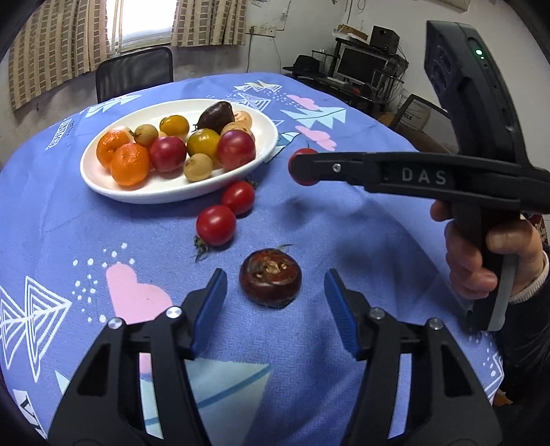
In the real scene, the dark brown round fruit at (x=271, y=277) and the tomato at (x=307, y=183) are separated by 0.067 metres, point to point.
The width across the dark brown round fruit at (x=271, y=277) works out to 0.040 metres.
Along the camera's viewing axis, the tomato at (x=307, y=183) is 0.141 metres out.
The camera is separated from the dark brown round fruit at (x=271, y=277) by 0.123 metres.
